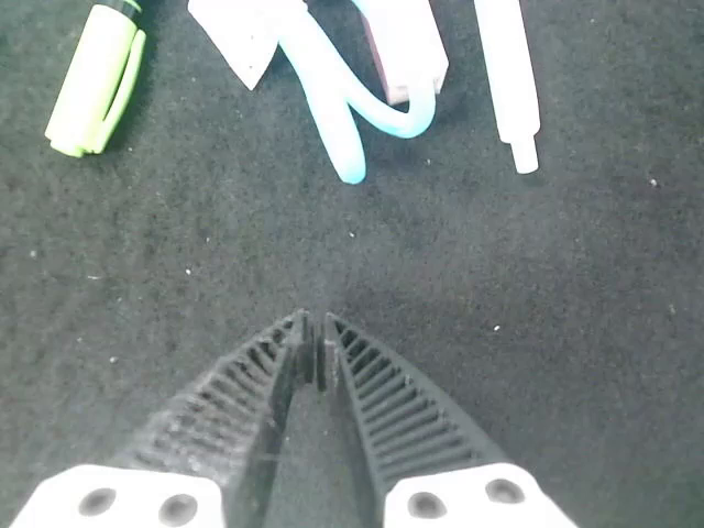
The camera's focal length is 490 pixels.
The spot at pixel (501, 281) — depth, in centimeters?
The spot at pixel (501, 281) sits about 15.6cm away.
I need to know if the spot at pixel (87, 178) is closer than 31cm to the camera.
yes
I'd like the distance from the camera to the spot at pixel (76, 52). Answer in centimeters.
Looks like 16.0cm.
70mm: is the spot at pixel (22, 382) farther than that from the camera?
yes
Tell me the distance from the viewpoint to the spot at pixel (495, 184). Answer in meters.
About 0.158m.
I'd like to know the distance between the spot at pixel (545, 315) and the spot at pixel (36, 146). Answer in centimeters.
roughly 16.9cm
